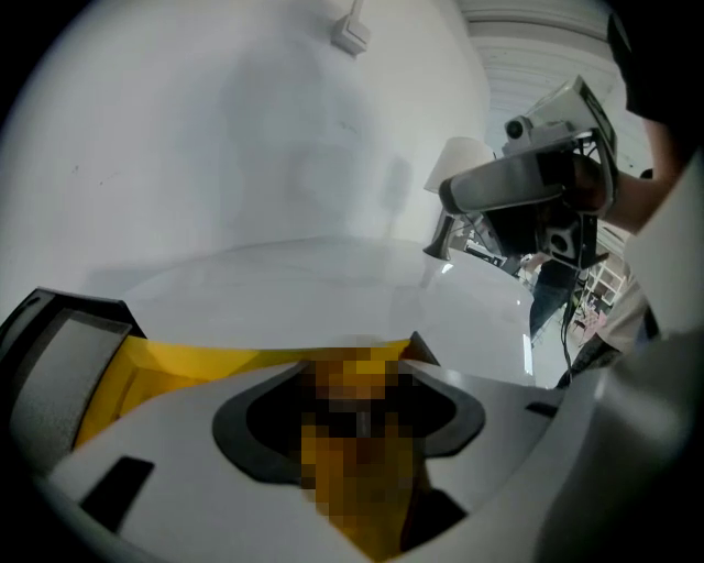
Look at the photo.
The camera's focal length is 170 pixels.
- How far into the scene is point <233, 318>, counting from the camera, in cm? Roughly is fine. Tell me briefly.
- In this image, the depth of point <233, 318> is roughly 17 centimetres.
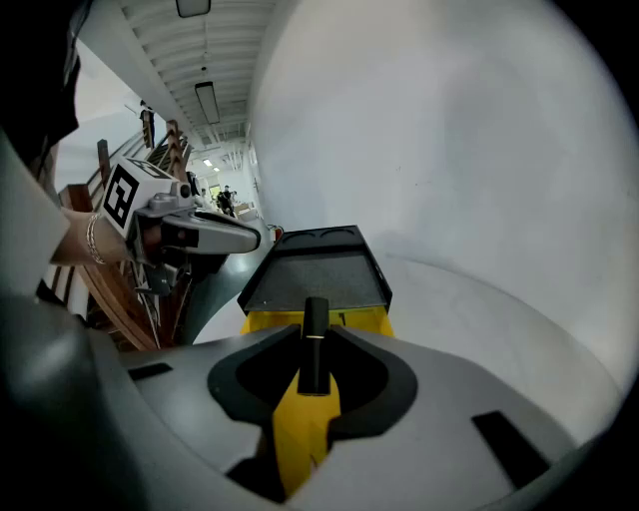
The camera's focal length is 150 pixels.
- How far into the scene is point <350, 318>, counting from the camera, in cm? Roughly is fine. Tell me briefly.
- In this image, the depth of point <350, 318> is roughly 22 centimetres.
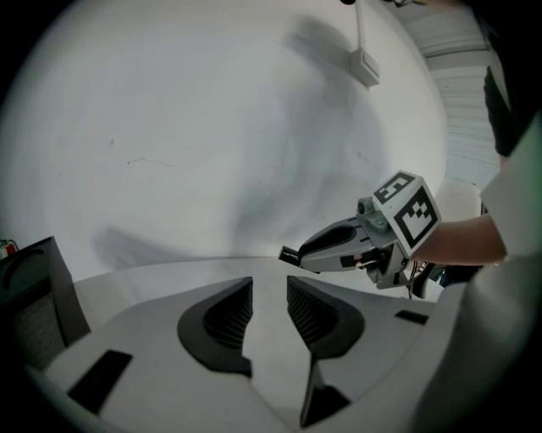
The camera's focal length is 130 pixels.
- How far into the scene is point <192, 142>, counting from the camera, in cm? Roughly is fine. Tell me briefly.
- In this image, the depth of point <192, 142> is roughly 19 centimetres.
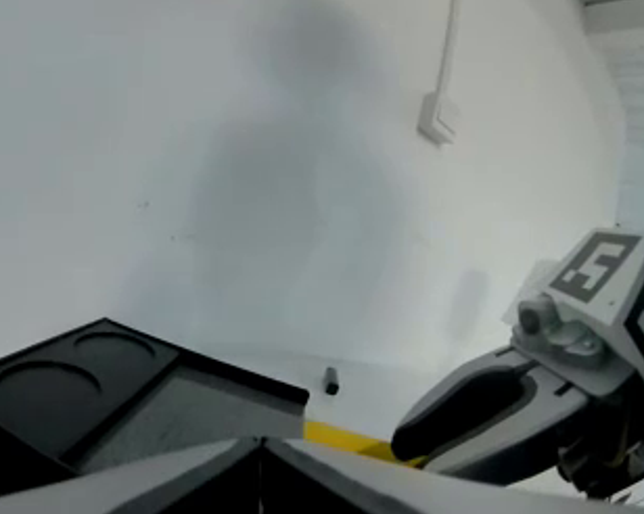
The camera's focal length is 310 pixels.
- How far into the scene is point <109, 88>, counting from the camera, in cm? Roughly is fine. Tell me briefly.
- In this image, the depth of point <109, 88> is roughly 37 centimetres.
